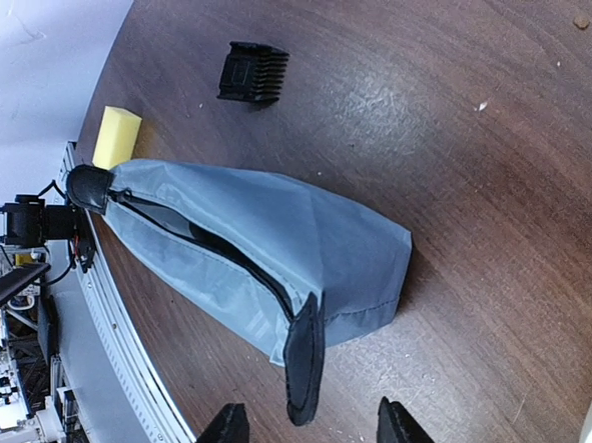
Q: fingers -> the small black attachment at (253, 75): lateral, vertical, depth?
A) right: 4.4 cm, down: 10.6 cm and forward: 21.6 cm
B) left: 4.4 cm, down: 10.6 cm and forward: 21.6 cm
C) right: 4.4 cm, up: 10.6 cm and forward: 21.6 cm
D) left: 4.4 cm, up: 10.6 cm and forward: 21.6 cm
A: D
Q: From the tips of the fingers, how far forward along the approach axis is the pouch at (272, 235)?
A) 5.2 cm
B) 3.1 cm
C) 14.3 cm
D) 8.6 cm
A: A
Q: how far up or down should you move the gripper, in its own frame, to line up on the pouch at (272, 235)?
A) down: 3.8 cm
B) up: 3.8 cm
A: B
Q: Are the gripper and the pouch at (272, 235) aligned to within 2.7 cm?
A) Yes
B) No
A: B
